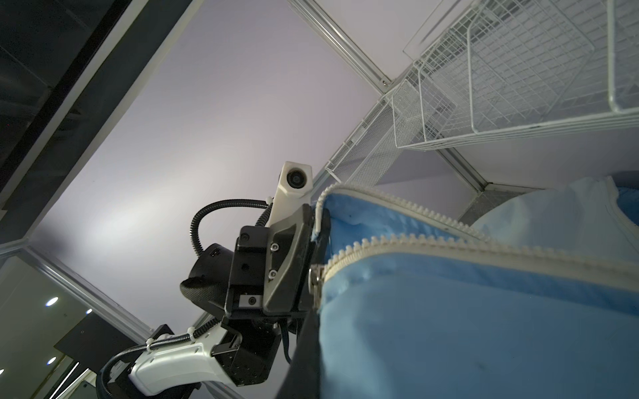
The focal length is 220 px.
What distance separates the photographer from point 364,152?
63.1 cm

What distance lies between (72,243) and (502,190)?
1231 millimetres

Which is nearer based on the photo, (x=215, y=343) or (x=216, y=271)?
(x=216, y=271)

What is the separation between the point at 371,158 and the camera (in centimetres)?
51.5

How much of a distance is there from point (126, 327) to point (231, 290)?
30.44 inches

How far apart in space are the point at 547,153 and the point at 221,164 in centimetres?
77.1

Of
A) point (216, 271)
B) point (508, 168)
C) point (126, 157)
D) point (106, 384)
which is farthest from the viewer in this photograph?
point (126, 157)

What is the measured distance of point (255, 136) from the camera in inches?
26.14

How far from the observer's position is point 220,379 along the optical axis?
309 millimetres

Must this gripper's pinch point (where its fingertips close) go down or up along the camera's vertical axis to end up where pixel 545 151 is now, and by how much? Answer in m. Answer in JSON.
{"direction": "up", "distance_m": 0.123}

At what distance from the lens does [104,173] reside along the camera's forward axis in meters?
0.65

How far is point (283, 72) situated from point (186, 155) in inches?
14.31

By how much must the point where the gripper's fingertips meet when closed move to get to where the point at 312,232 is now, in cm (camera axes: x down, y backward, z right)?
(-2.6, -4.9, -0.6)

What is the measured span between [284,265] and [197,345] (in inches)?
10.98

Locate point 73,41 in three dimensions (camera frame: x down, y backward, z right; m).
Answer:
(-1.151, -1.826, -2.039)

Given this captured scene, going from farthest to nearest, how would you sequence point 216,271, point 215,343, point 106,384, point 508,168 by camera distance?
point 508,168 > point 106,384 > point 215,343 > point 216,271

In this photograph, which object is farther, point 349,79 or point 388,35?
point 349,79

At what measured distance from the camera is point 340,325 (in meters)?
0.08

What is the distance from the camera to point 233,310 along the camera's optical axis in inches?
6.95

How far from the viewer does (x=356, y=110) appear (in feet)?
2.19

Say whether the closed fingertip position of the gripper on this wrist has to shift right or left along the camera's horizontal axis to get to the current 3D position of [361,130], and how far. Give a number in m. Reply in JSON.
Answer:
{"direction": "right", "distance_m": 0.111}

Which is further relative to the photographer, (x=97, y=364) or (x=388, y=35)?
(x=97, y=364)

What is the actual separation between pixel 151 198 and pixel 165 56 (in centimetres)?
38.3

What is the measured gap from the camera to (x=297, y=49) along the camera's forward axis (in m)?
0.64

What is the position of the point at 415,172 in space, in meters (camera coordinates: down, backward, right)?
(-0.059, -0.695, 0.288)

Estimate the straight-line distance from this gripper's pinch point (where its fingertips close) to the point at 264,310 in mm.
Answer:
86

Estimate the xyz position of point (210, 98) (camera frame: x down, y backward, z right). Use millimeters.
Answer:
(-255, -648, -325)
